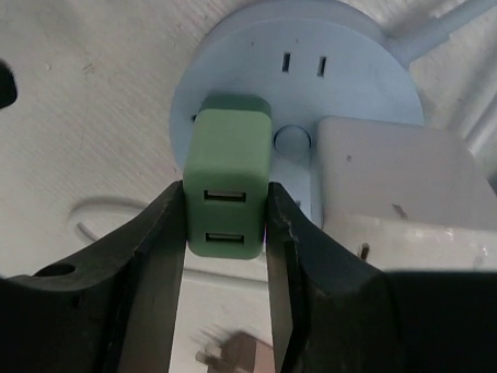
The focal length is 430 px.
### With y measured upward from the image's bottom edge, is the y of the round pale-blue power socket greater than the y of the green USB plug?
Yes.

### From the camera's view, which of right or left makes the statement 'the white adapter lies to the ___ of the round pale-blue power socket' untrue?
Left.

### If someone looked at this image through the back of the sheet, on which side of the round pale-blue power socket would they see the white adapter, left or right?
Left.

